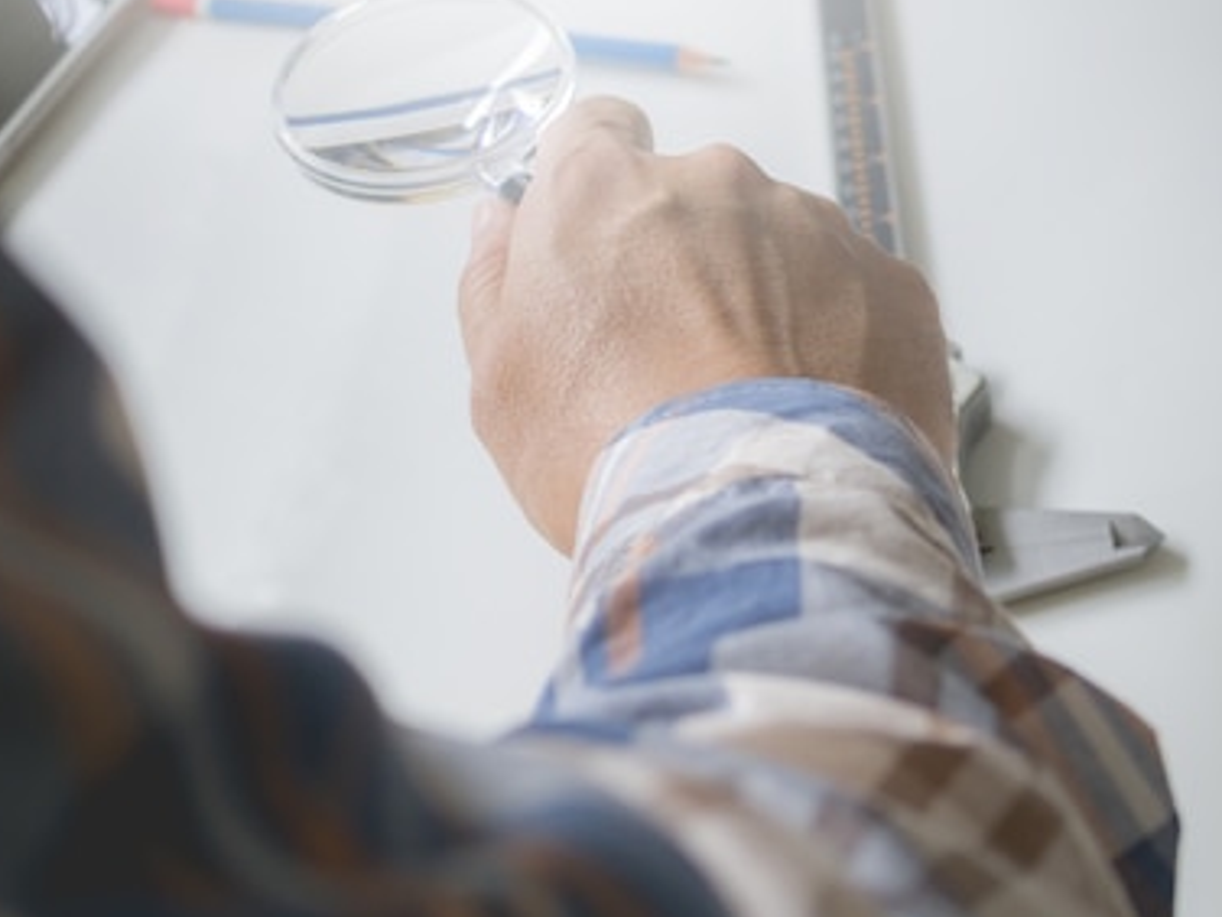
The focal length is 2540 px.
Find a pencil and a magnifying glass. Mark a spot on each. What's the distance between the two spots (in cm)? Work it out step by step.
Pencil: pixel (310, 14), depth ≈ 69.9 cm
Magnifying glass: pixel (424, 92), depth ≈ 64.5 cm
Difference in the image plane ≈ 5.1 cm
Depth difference = 69.9 - 64.5 = 5.4 cm
Total distance = √(difference in the image plane² + depth difference²) = √(5.1² + 5.4²) = 7.4 cm
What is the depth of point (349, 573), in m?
0.587
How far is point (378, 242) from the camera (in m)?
0.646
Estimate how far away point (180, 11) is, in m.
0.708
